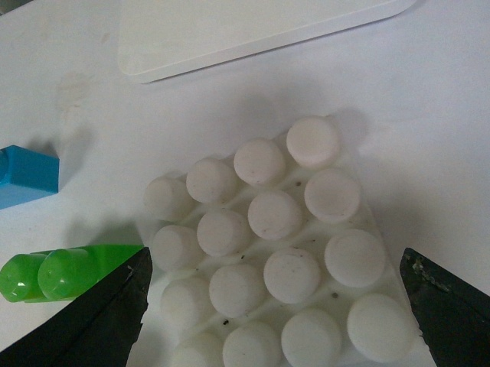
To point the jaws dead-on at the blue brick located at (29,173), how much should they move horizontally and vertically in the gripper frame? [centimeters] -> 16.6 cm to the left; 3.2 cm down
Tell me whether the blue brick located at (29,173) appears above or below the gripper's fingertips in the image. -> above
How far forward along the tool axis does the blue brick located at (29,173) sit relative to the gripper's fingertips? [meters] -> roughly 0.119 m
